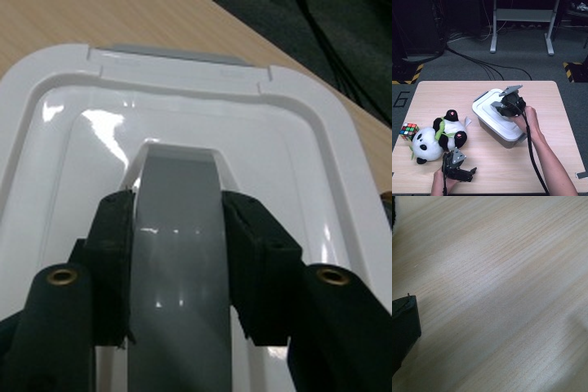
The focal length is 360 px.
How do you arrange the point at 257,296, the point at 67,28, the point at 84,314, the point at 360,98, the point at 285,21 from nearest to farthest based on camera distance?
the point at 84,314, the point at 257,296, the point at 67,28, the point at 360,98, the point at 285,21

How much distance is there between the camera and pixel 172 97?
211mm

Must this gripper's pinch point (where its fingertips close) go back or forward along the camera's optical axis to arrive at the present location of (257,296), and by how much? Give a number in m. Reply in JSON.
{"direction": "back", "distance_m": 0.034}

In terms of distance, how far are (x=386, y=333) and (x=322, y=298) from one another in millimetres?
11

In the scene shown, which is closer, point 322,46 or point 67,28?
point 67,28

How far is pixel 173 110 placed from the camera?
208mm

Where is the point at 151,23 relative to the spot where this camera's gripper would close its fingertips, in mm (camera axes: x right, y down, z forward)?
(-44, -199, 280)

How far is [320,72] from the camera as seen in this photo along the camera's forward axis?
1.415 m

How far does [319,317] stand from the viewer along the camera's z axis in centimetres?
6.4

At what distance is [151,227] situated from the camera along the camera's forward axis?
0.088 metres

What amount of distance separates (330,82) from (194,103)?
1.340m

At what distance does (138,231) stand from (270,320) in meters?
0.036

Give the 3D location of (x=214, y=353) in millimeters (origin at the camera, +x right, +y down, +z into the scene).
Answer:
(4, 35, 79)

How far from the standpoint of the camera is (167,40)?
15.17 inches

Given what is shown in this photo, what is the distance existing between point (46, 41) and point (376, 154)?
0.348 meters

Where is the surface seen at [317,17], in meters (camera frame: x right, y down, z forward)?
(0.508, -0.762, 1.587)

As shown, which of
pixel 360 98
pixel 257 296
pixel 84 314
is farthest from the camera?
pixel 360 98

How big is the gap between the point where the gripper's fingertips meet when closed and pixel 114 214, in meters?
0.029

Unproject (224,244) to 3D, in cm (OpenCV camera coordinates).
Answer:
(0.7, 1.2, 8.8)

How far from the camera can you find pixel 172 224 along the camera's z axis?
3.49 inches

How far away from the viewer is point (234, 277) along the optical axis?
0.288ft

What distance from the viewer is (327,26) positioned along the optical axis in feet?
5.142

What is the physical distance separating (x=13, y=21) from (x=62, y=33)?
53 mm

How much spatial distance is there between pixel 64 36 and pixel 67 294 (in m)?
0.365

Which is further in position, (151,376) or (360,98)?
(360,98)

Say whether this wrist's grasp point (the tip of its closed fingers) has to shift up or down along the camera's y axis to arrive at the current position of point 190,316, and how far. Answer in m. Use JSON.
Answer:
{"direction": "down", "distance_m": 0.021}

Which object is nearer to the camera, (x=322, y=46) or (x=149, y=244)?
(x=149, y=244)
